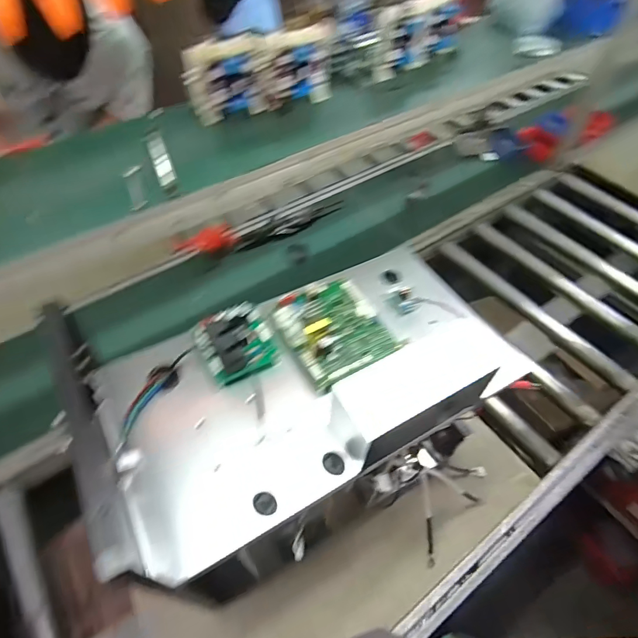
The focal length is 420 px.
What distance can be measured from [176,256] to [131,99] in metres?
0.543

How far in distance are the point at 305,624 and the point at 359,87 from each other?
1073mm

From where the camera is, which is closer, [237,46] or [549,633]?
[237,46]

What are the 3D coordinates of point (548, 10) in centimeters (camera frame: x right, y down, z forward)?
(59.6, -80.2, 109.5)

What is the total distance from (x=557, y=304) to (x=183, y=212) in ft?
3.409

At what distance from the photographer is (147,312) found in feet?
3.108

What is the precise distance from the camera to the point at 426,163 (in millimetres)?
1526

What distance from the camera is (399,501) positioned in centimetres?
73.9

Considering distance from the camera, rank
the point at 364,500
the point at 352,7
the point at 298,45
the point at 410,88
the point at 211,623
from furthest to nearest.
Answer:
1. the point at 352,7
2. the point at 410,88
3. the point at 298,45
4. the point at 364,500
5. the point at 211,623

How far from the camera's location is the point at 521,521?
0.770 m

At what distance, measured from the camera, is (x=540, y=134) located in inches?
58.24

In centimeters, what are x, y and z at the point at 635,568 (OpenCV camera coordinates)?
(93.7, 73.8, 124.6)

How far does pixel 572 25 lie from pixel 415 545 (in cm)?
130.8

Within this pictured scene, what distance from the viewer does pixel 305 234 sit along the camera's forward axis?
1.241 metres

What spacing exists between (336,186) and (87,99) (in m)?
0.786

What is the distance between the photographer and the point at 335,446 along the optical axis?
19.73 inches

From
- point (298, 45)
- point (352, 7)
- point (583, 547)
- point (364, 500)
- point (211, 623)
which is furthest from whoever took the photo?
point (352, 7)

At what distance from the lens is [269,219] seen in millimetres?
1262

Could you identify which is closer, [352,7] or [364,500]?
[364,500]

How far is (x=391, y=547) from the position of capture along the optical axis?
2.359ft

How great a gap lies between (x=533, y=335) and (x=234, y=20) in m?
1.800

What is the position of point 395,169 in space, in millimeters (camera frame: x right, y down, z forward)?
(269, -525, 1477)

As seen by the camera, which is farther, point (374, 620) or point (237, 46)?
point (237, 46)
